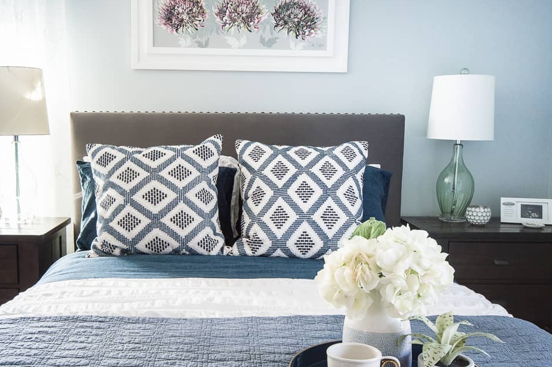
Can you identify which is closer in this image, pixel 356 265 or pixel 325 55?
pixel 356 265

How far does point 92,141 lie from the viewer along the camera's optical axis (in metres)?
2.74

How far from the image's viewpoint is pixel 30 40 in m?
2.72

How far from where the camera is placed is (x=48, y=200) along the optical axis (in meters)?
2.81

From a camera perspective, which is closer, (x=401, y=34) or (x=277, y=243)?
(x=277, y=243)

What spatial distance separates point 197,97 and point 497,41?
1657mm

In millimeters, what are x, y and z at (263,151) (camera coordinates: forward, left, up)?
(2299, 53, 136)

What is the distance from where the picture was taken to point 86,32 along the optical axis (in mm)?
2840

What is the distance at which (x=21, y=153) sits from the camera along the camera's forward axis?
2.72 metres

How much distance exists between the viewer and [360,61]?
2.98m

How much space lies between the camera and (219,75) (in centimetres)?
291

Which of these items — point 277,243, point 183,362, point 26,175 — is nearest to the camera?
point 183,362

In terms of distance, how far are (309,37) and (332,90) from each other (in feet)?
0.99

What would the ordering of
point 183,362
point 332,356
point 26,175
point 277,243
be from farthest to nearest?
point 26,175 > point 277,243 > point 183,362 > point 332,356

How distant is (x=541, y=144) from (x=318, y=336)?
91.8 inches

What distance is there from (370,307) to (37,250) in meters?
1.73

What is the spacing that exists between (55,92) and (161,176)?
104cm

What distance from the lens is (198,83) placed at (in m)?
2.90

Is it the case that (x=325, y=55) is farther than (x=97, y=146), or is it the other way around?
(x=325, y=55)

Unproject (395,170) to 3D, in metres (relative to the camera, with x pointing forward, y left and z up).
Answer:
(2.88, -0.63, 0.06)

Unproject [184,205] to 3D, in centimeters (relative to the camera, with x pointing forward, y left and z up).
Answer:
(211, 36, -9)

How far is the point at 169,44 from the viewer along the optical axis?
9.41 feet

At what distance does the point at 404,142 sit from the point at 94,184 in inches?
65.4
